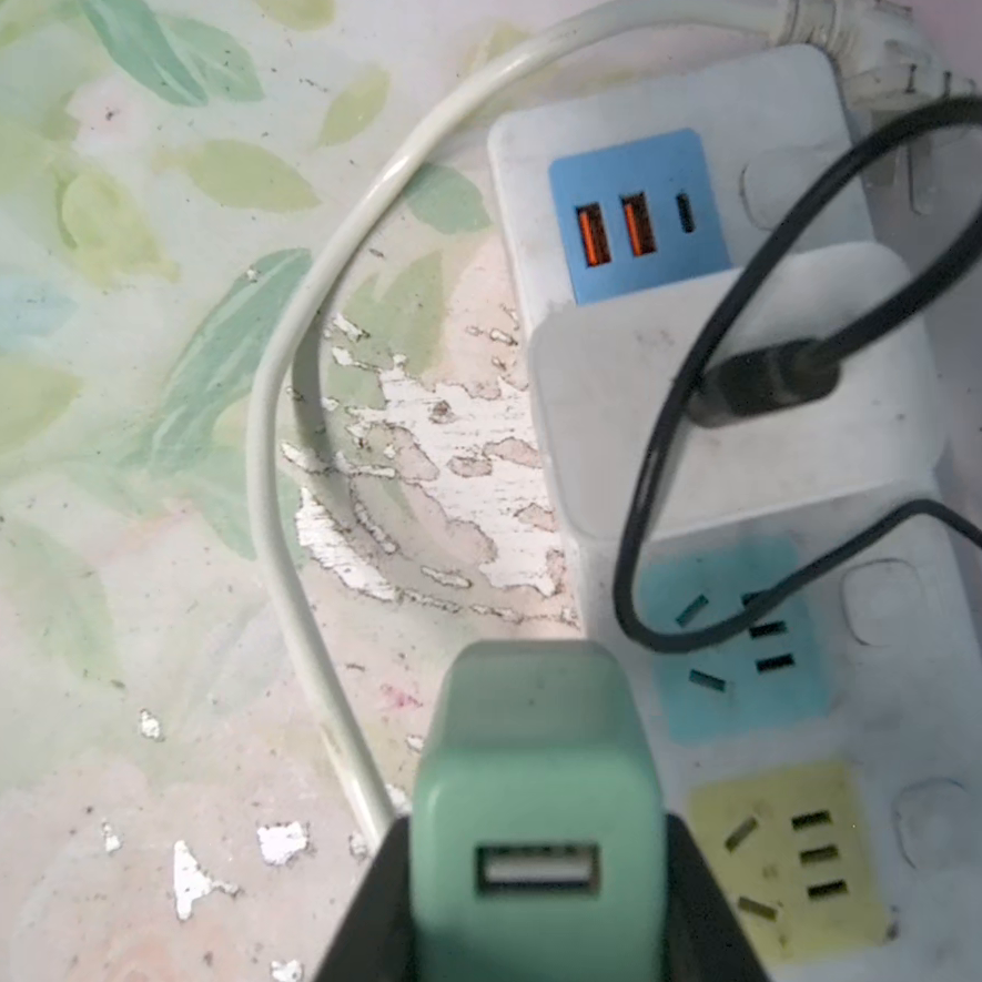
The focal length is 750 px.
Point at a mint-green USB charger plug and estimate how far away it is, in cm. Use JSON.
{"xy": [535, 791], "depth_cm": 7.4}
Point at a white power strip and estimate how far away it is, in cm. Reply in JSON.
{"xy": [823, 731], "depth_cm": 15.1}
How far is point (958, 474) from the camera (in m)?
0.186
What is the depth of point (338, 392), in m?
0.191
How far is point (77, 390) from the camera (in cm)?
19.3
